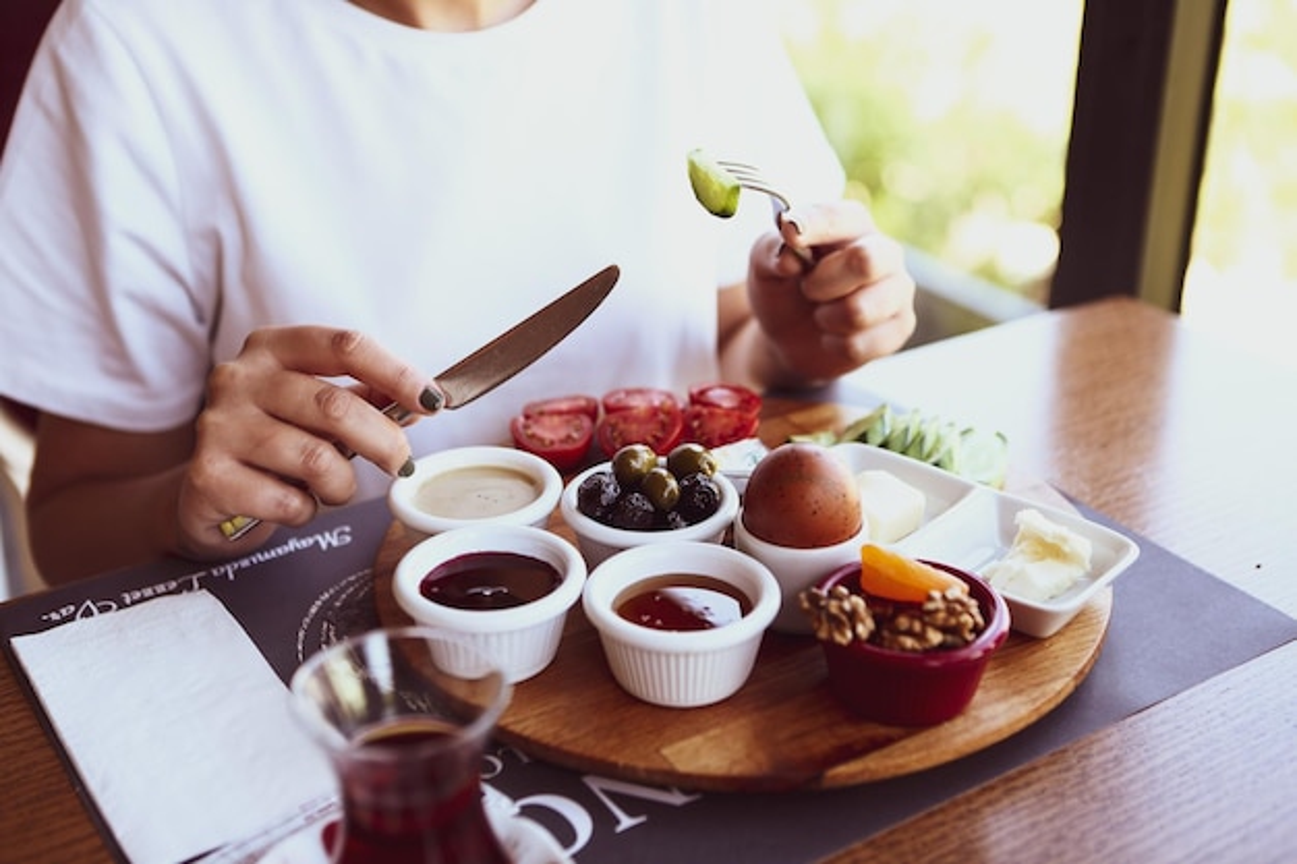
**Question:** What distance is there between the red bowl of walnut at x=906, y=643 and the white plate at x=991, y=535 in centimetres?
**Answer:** 15.6

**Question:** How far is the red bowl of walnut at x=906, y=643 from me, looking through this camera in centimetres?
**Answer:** 71.4

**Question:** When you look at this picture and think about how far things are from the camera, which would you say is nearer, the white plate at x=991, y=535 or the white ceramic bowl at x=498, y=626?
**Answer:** white ceramic bowl

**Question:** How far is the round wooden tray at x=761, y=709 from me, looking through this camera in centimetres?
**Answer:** 74.0

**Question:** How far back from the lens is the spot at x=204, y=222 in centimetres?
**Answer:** 96.2

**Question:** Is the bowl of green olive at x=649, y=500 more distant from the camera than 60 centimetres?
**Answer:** Yes

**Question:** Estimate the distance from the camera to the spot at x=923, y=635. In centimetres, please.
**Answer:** 71.7

